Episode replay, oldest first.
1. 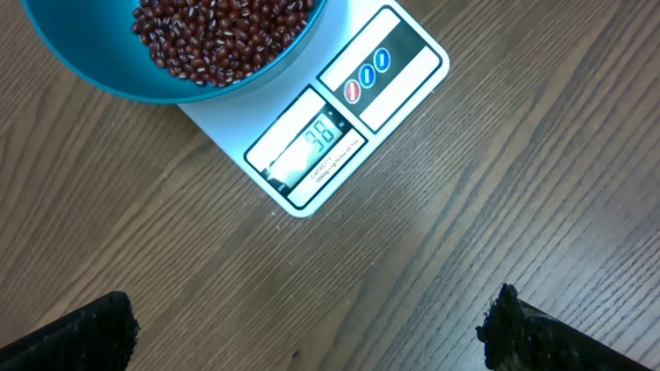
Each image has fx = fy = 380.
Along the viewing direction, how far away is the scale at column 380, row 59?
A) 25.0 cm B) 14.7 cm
A)
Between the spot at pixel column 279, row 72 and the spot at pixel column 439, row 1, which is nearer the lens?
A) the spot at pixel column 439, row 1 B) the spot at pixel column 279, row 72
B)
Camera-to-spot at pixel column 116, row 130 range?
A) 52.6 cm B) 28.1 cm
B)
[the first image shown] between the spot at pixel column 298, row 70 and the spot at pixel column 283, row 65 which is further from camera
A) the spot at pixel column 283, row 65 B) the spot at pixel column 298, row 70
B)
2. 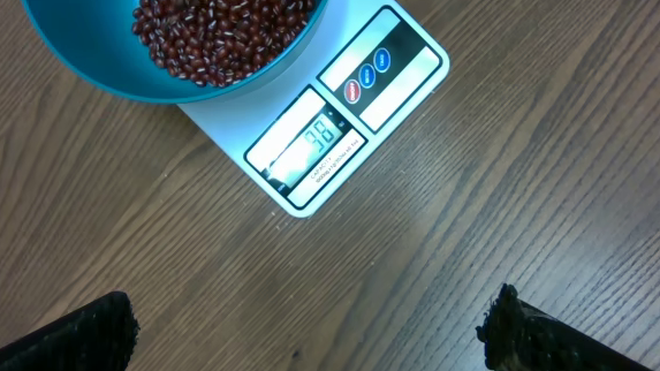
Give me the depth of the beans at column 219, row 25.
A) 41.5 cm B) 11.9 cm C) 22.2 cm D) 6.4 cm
C)
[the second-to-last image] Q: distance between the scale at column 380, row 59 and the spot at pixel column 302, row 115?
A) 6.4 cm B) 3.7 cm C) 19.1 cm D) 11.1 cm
A)
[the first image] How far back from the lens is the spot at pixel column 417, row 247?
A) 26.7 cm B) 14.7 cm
A)
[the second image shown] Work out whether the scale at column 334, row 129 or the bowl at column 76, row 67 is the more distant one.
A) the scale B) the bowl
A)
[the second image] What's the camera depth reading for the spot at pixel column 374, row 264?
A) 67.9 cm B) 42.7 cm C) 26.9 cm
C)
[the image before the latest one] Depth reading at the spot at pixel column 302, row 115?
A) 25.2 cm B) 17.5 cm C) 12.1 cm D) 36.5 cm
A)
